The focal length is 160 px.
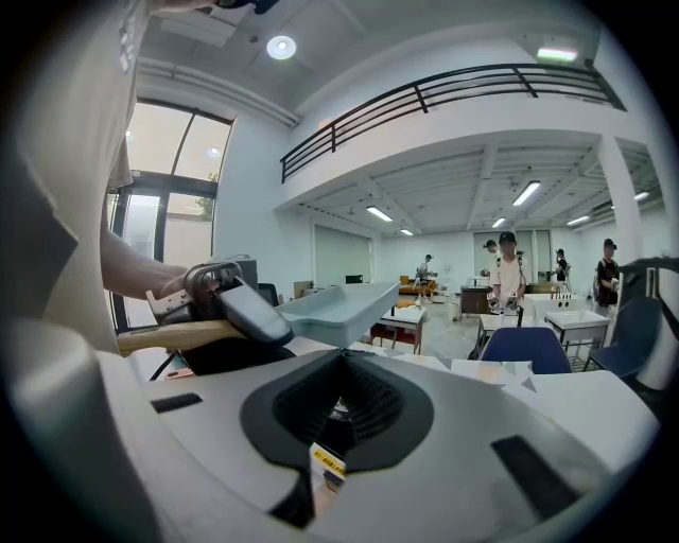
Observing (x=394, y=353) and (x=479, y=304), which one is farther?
(x=479, y=304)

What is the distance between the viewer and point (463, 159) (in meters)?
1.81

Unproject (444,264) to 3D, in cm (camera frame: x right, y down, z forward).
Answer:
(374.9, -13.1, 521.7)

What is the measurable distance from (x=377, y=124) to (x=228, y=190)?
112.75 inches

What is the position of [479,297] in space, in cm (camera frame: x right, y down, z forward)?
(321.8, 68.1, 301.2)

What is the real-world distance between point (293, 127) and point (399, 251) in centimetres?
549.0

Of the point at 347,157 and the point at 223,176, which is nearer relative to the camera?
the point at 347,157

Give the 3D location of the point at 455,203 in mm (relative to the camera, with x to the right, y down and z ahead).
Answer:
(2899, -1641, 3363)

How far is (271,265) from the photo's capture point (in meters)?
3.33

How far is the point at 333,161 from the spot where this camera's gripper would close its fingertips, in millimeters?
2703

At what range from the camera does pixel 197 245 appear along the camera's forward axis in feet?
7.91

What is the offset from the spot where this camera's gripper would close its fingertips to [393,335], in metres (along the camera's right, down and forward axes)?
(0.670, 0.797, 1.770)

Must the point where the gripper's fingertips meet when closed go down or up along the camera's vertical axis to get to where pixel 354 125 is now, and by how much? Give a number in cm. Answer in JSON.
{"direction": "up", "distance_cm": 240.5}

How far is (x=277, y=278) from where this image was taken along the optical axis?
3442mm

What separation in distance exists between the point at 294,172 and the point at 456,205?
406.4cm

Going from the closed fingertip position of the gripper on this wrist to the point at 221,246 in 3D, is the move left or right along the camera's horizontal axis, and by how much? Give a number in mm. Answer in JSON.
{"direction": "left", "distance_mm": 2182}

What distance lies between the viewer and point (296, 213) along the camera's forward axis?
12.468 ft

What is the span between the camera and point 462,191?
2766mm

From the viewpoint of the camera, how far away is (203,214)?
2.45 m

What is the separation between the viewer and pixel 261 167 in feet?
9.90

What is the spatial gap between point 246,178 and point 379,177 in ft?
8.72

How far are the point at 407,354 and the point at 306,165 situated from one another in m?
3.48

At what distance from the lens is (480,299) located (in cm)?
299.6

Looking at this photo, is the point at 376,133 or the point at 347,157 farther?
the point at 347,157

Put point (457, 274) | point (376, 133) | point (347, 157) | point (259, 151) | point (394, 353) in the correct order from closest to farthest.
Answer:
point (394, 353) → point (376, 133) → point (347, 157) → point (259, 151) → point (457, 274)

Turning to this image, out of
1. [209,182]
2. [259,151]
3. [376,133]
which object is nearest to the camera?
[376,133]

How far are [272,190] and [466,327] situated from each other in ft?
16.89
